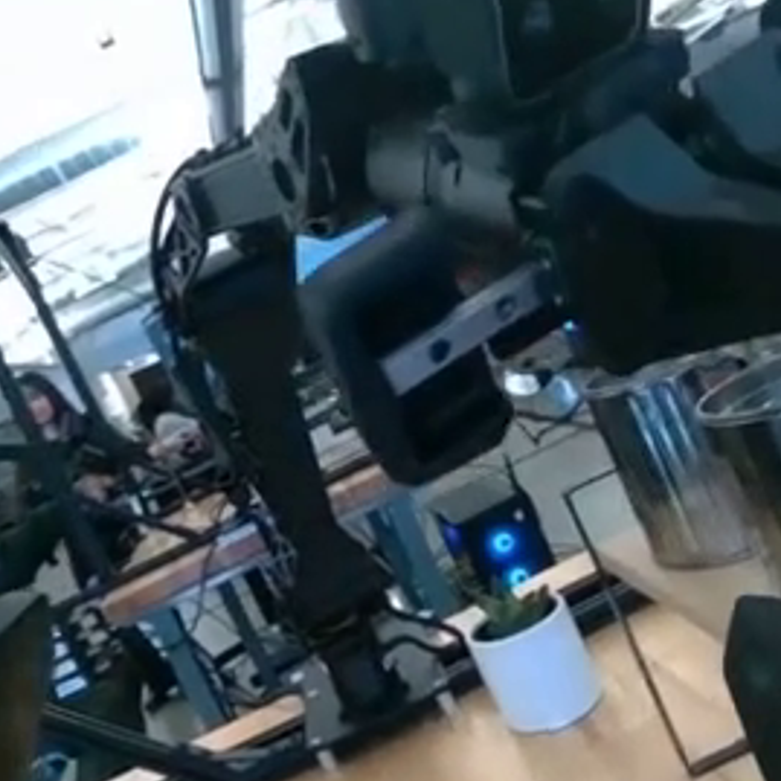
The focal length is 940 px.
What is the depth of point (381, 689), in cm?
77.5
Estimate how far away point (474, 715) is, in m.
0.724
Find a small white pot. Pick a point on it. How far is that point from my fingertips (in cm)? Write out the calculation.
Where the fingertips would meet: pixel (404, 636), depth ≈ 10.9 cm
Small white pot: pixel (532, 666), depth ≈ 64.1 cm
Forward = object depth − fingertip depth = 64.1 − 10.9 = 53.2 cm
Right of the fingertips ≈ 13.9 cm
Down from the fingertips ≈ 11.1 cm
Straight-line distance = √(forward² + right² + down²) = √(53.2² + 13.9² + 11.1²) = 56.1 cm
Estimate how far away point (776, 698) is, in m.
0.097
